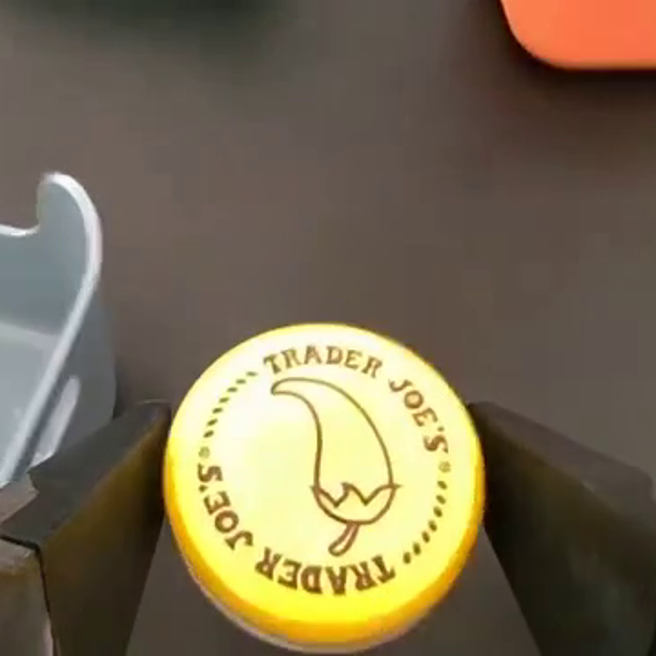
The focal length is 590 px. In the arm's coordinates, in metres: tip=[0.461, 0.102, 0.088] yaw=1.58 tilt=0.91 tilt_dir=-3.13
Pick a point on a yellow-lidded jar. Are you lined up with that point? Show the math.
Yellow-lidded jar: pixel (325, 483)
Going straight down, the gripper lands at: (318, 437)
Error right in the image ≈ -0.001 m
Error up in the image ≈ -0.015 m
Image right, in the arm's axes = (cos(yaw), sin(yaw)) = (cos(1.58), sin(1.58)) = (-0.009, 1.000)
Image up, in the arm's axes = (-sin(yaw), cos(yaw)) = (-1.000, -0.009)
Move = error right × image right + error up × image up = -0.001 × (-0.009, 1.000) + (-0.015) × (-1.000, -0.009) = (0.015, -0.001) m
Goal = tip + move = (0.461, 0.102) + (0.015, -0.001) = (0.476, 0.101) m
Length of the move = √(0.015² + (-0.001)²) = 0.015 m
Lined up (within 0.02 m)? 0.015 < 0.02, so yes
